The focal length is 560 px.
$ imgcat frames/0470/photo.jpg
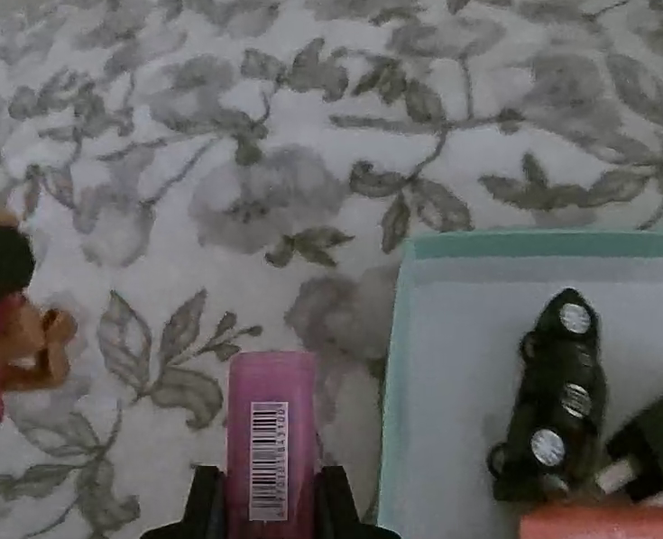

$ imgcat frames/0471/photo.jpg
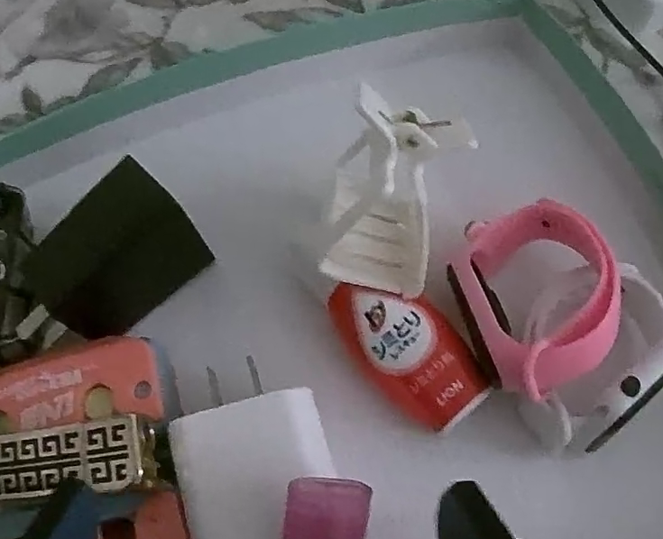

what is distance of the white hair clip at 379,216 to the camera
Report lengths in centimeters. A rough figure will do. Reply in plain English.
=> I'd estimate 15 centimetres.
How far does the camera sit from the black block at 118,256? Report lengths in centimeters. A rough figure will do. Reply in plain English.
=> Maybe 15 centimetres.
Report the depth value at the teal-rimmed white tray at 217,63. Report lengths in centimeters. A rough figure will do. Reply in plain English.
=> 20 centimetres.
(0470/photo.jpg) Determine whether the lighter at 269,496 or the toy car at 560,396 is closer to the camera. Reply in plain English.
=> the lighter
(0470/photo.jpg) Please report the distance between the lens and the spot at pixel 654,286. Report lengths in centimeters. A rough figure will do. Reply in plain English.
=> Roughly 20 centimetres from the viewpoint.
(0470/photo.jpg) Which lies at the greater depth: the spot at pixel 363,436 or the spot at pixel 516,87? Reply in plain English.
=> Looks like the spot at pixel 516,87.
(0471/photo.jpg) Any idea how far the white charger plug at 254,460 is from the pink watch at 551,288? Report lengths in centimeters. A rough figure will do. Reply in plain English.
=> It comes to 10 centimetres.
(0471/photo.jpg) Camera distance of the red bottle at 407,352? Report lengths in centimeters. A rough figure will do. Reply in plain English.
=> Approximately 15 centimetres.
